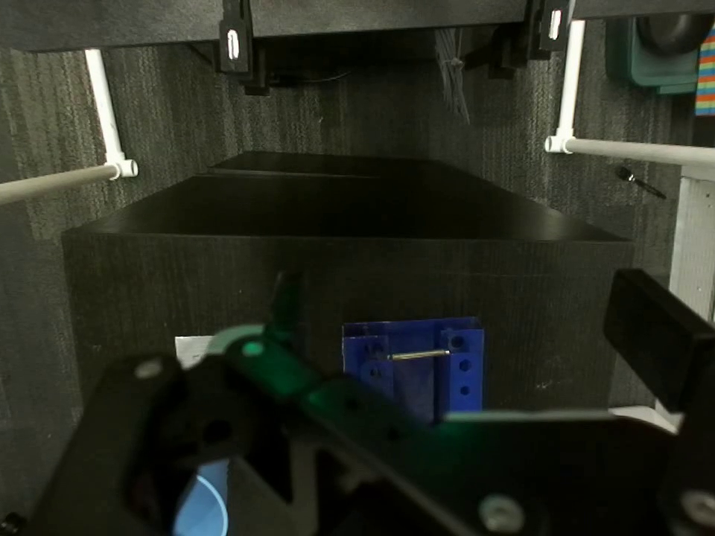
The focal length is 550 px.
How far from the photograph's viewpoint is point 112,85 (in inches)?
53.61

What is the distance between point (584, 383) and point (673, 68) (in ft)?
3.895

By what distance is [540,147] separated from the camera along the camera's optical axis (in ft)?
4.724

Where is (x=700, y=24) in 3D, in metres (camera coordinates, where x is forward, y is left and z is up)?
(1.327, -0.843, 0.598)

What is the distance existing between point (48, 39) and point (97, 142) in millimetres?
1036

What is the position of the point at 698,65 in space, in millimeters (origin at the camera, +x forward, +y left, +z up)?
(1386, -877, 520)

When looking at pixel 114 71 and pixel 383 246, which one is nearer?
pixel 383 246

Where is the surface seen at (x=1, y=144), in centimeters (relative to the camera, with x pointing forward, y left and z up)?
(137.5, 88.0, 30.5)

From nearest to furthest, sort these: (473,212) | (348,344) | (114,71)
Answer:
1. (348,344)
2. (473,212)
3. (114,71)

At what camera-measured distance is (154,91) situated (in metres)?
1.368

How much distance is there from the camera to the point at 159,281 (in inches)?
19.13

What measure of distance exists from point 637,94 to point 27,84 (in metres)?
1.547

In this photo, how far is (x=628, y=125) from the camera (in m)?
1.461

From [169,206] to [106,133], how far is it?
0.864 metres

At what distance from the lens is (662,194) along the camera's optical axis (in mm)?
1407

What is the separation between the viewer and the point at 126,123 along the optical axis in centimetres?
138.0

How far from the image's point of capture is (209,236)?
18.98 inches

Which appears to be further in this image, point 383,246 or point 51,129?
point 51,129

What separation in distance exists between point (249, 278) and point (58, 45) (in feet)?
0.777

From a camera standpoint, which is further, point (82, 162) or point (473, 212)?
point (82, 162)

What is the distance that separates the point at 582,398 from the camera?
1.709 feet

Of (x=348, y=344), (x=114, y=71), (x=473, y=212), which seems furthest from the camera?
(x=114, y=71)

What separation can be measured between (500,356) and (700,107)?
1.280m
